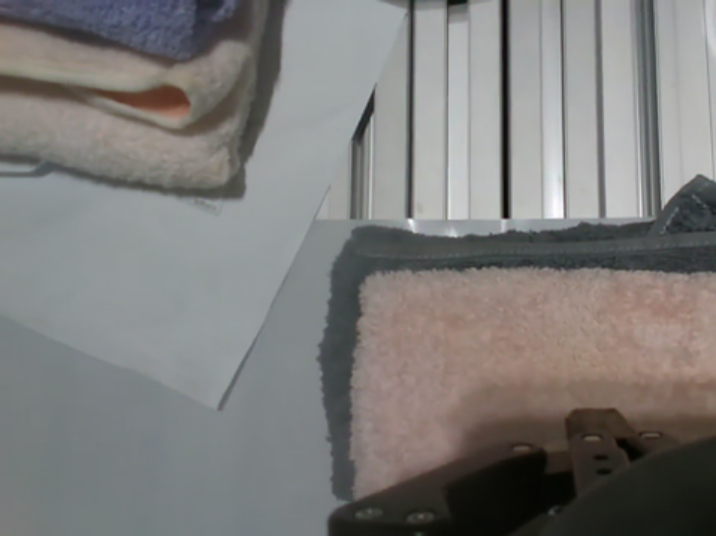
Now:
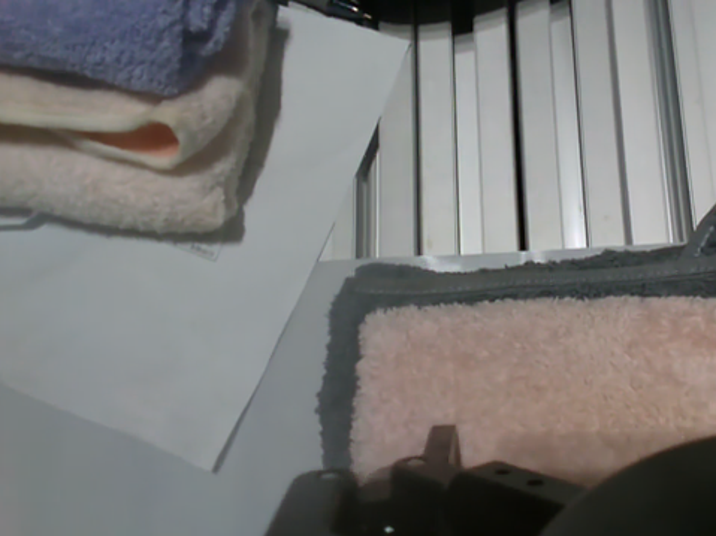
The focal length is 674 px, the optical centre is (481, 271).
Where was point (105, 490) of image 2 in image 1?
[115, 422]
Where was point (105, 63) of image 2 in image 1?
[121, 26]
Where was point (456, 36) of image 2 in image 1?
[451, 6]
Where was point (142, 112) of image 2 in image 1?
[156, 74]
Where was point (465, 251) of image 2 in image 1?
[452, 216]
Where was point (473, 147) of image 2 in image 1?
[463, 116]
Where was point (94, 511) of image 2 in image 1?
[105, 440]
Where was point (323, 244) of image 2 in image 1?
[320, 203]
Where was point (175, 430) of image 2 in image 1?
[180, 370]
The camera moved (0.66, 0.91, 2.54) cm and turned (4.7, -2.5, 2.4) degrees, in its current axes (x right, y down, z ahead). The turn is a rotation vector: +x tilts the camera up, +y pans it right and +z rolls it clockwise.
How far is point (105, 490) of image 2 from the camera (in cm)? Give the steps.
Same point in image 1: (115, 422)
Lens distortion: small
Corrected for the turn = (115, 422) rotated by (-4.7, 2.5, -2.4) degrees = (152, 492)
Disparity in x = 152 − 105 = 47 px
Pixels from centre = 152 − 481 = -329 px
Depth = (focal length × move right − pixels from centre × move ahead) / disparity = (674 × 0.66 − (-329) × 2.54) / 47 = (444.84 − (-835.66)) / 47 = 1280.5 / 47 = 27.2 cm
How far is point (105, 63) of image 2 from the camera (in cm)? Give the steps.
Same point in image 1: (121, 26)
Lens distortion: small
Corrected for the turn = (121, 26) rotated by (-4.7, 2.5, -2.4) degrees = (158, 105)
Disparity in x = 158 − 105 = 53 px
Pixels from centre = 158 − 481 = -323 px
Depth = (focal length × move right − pixels from centre × move ahead) / disparity = (674 × 0.66 − (-323) × 2.54) / 53 = (444.84 − (-820.42)) / 53 = 1265.26 / 53 = 23.9 cm
